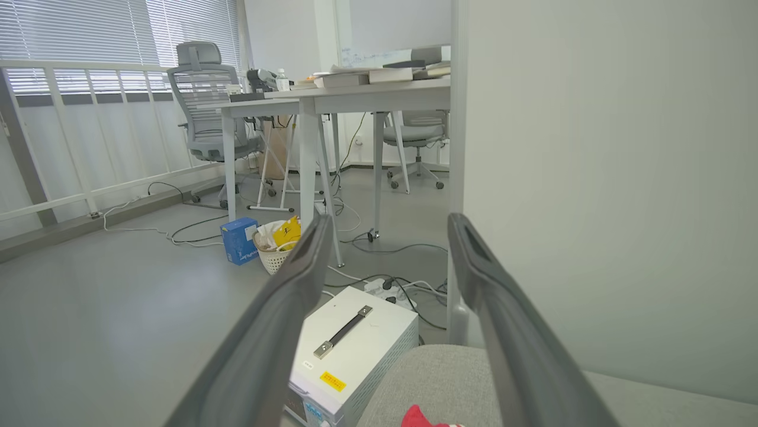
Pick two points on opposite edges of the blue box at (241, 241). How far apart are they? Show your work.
Actual span ≈ 21.7 cm
Edge pixels: (236, 219), (247, 260)
Apparent span = sqrt((247 - 236)^2 + (260 - 219)^2) = 42 px
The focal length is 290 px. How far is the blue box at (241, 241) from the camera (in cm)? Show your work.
Depth = focal length * actual span / apparent span = 290 * 21.7 / 42 = 149.8 cm
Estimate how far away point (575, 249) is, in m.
0.518
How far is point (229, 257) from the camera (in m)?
1.456
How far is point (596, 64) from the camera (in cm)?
41.9
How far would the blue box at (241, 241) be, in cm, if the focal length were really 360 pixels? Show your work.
Depth = focal length * actual span / apparent span = 360 * 21.7 / 42 = 186.0 cm
